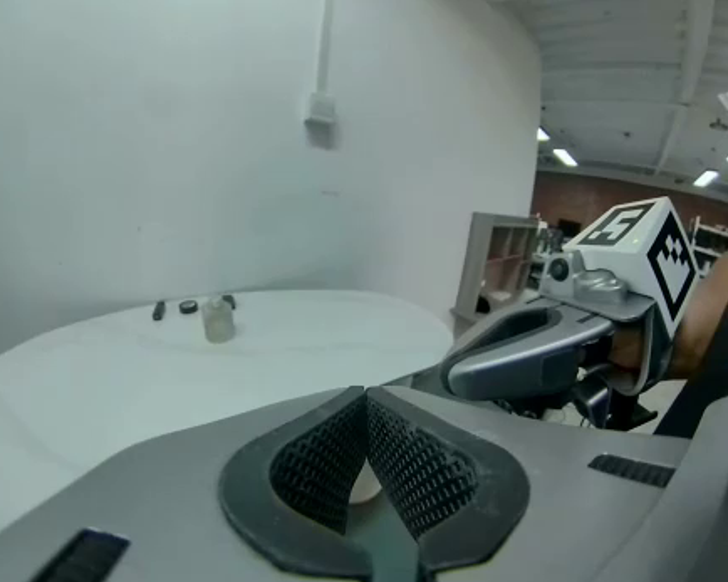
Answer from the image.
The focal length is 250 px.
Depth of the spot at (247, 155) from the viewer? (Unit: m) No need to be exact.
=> The camera is 0.63 m from the spot at (247, 155).
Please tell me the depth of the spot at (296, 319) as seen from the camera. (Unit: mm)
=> The spot at (296, 319) sits about 662 mm away.
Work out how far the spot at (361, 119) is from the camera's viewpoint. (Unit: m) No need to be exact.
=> I'd estimate 0.78 m.
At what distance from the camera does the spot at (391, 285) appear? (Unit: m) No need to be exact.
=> The camera is 1.18 m from the spot at (391, 285).
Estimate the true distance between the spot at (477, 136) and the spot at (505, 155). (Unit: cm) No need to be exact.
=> Close to 40 cm.
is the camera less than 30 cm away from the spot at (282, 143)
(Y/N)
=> N
